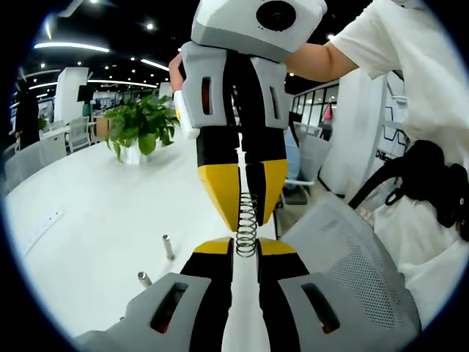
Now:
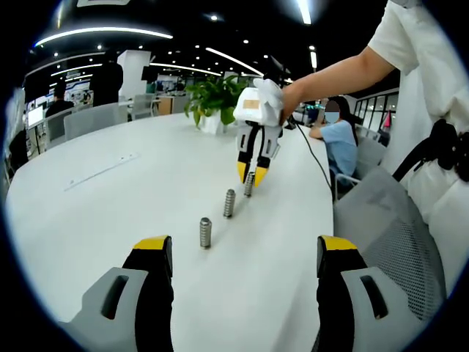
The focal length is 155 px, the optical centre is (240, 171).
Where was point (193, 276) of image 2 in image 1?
out of view
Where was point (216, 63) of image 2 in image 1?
[152, 75]
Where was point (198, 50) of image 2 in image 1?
[133, 63]
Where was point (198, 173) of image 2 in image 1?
[116, 232]
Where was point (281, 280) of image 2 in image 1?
out of view
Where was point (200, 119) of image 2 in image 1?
[121, 151]
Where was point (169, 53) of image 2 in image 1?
[106, 68]
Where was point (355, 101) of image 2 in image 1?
[293, 98]
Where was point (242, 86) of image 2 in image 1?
[160, 106]
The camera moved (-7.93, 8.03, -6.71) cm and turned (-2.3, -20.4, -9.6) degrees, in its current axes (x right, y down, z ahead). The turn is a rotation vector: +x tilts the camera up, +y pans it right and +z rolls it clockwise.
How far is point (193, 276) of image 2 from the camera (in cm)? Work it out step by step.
In image 1: out of view, so can't triangulate
Estimated depth ≈ 16.3 cm
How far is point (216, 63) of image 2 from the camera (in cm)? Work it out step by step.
In image 1: (152, 75)
Lens distortion: too large to triangulate
Estimated depth ≈ 524.0 cm
